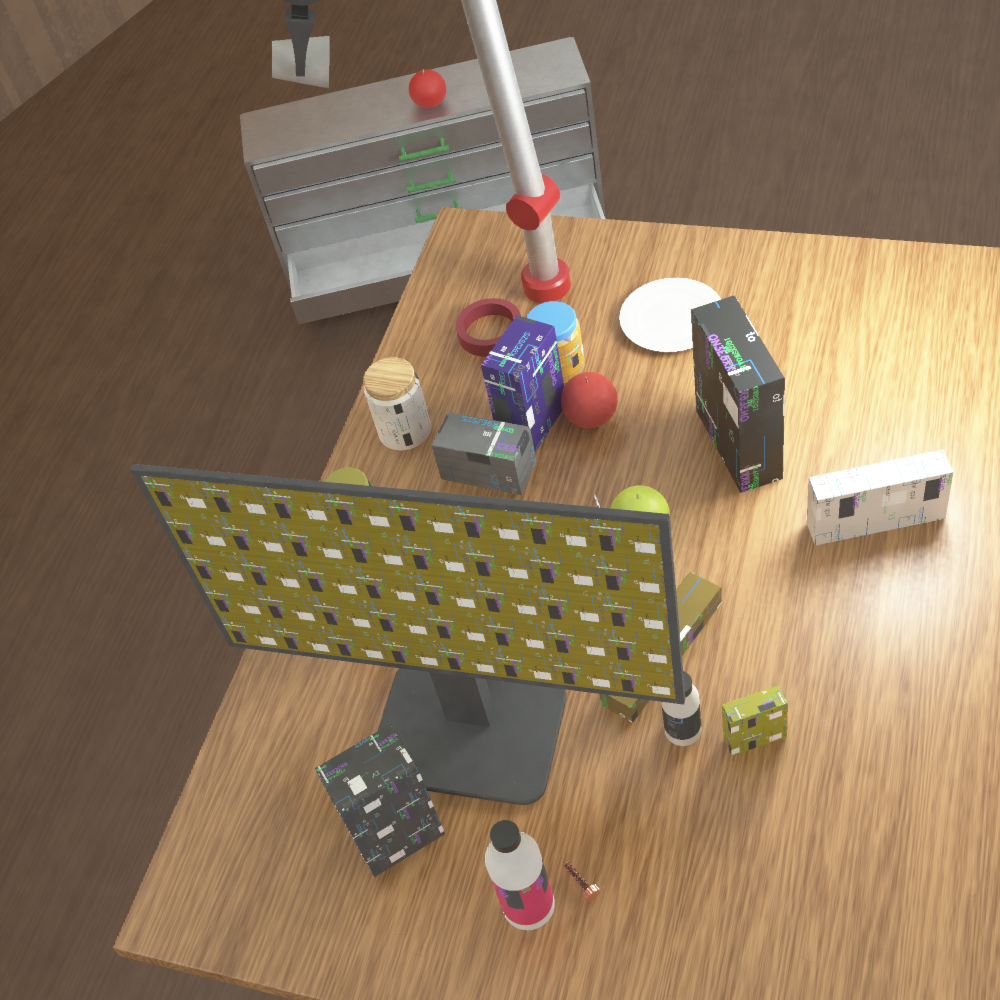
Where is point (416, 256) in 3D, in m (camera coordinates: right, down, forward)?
(-0.181, -0.529, 3.021)

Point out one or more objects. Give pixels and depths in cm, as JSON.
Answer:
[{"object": "cup", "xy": [312, 62], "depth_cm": 201.9}]

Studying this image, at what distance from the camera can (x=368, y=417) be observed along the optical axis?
2035 mm

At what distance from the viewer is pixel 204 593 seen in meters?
1.555

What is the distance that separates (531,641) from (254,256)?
2.006 metres

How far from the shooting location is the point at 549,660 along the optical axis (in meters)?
1.497

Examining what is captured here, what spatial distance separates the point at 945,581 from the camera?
172.0 cm

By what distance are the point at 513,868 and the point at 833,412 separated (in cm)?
83.0

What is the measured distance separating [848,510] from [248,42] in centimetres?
267.4

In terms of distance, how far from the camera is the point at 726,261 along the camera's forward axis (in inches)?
83.64

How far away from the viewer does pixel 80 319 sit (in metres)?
3.200

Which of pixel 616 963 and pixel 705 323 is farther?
pixel 705 323

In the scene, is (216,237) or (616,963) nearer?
(616,963)

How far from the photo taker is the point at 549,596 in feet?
4.576

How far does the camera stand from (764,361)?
1.719 metres

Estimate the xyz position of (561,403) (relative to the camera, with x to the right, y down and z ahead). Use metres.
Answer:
(0.086, -0.134, 1.937)

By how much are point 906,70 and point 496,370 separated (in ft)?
6.438

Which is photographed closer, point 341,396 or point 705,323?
point 705,323
